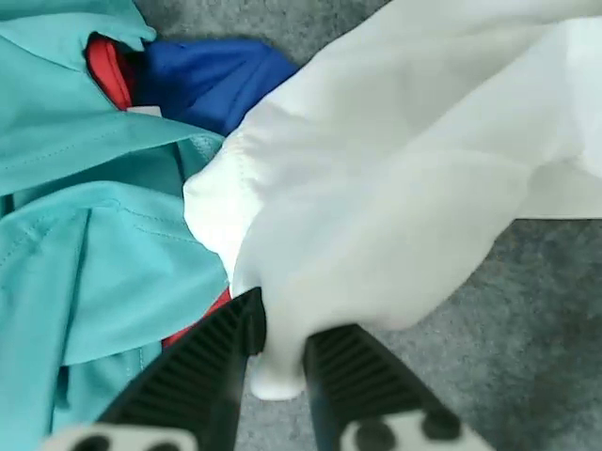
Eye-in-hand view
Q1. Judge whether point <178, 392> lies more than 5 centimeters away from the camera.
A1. yes

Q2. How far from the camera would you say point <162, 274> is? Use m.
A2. 0.189 meters

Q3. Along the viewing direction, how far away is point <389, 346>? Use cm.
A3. 23.7 centimeters

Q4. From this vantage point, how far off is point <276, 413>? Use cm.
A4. 25.3 centimeters

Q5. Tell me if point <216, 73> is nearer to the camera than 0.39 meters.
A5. yes

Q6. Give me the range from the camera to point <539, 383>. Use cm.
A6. 23.0 centimeters

